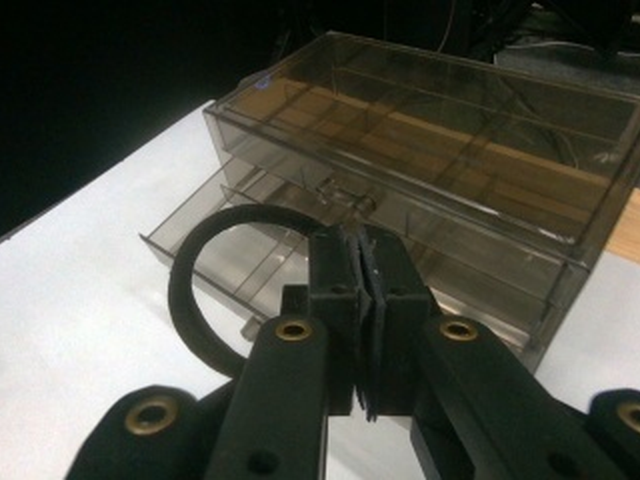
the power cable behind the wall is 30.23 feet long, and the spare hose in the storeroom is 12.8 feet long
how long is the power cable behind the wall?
30.23 feet
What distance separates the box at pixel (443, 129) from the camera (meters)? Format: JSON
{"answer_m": 0.325}
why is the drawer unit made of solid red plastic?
it isn't red or solid, it's see-through with a smoky tint.
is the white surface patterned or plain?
it looks plain, with no obvious pattern on it.
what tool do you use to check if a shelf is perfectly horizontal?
a spirit level
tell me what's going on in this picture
a black gripper is reaching toward a see-through plastic drawer unit on a white surface, with a dark ring beside its fingers. one of the drawers is pulled open. the background is mostly dark.
